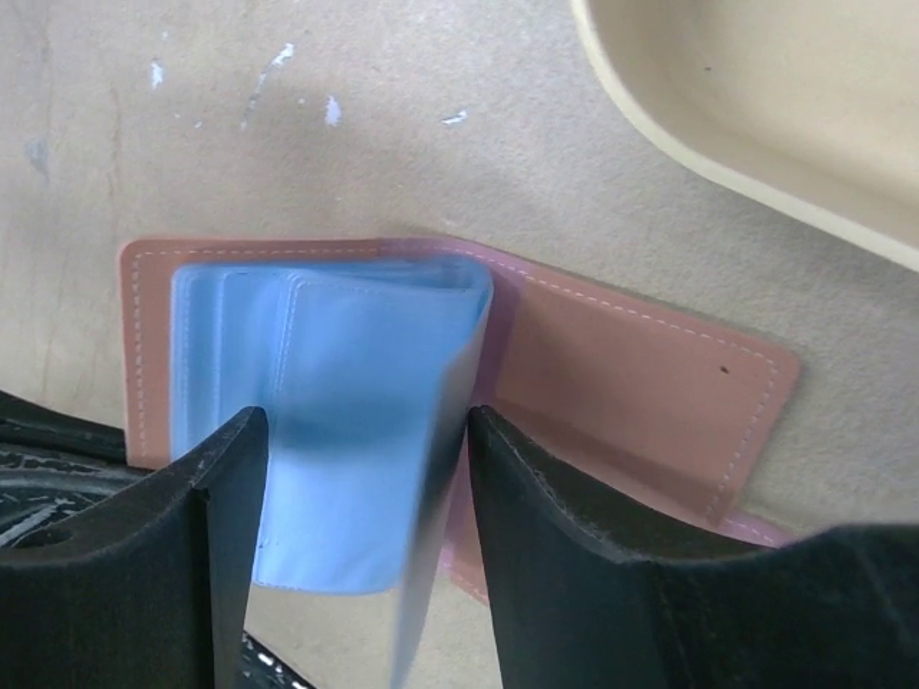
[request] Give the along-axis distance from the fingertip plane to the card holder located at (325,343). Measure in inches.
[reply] Approximately 0.2 in.
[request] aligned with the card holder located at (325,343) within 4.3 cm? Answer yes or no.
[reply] Yes.
